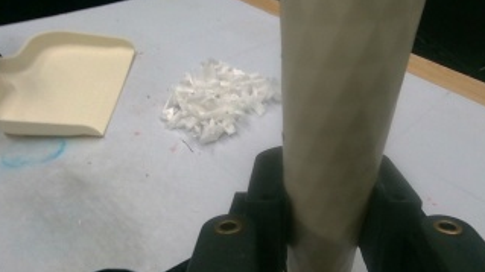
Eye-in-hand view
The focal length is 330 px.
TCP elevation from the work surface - 124 mm
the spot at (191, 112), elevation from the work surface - 15 mm
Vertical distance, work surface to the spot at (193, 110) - 19 mm
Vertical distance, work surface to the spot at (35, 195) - 0 mm
